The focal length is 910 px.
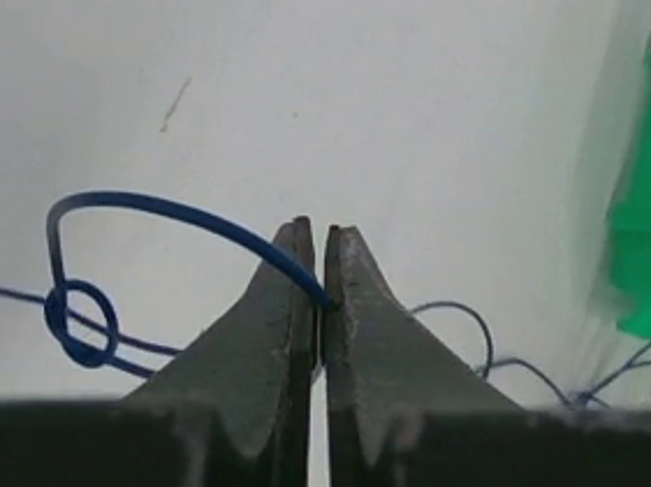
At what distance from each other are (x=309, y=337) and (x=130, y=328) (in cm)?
26.4

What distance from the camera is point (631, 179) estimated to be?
1.535 feet

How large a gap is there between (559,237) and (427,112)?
9.5 cm

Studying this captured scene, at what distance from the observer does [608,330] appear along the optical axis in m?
0.462

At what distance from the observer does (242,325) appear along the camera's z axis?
0.102m

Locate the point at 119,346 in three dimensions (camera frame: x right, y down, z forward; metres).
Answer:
(-0.078, 0.038, 0.352)

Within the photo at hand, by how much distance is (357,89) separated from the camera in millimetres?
397

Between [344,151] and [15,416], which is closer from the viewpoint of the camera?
[15,416]

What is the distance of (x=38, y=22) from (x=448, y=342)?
22.5cm

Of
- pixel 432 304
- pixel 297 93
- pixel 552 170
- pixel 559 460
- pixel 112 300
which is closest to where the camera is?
pixel 559 460

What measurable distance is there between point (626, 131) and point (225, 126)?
221 mm

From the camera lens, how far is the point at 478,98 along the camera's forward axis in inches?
16.75

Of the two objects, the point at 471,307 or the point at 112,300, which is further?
the point at 471,307

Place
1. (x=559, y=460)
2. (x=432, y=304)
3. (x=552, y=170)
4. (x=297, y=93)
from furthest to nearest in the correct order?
1. (x=552, y=170)
2. (x=432, y=304)
3. (x=297, y=93)
4. (x=559, y=460)

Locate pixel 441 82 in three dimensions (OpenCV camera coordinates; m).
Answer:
(0.054, -0.075, 0.417)

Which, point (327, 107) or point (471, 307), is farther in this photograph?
point (471, 307)

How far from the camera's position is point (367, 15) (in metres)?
0.399

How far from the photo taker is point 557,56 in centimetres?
44.7

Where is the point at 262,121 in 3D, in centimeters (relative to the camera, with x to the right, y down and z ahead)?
(-2.6, -5.1, 37.8)

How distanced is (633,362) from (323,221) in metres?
0.189

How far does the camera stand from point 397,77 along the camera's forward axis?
40.6 cm

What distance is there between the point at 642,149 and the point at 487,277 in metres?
0.116

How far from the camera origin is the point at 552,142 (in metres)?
0.445
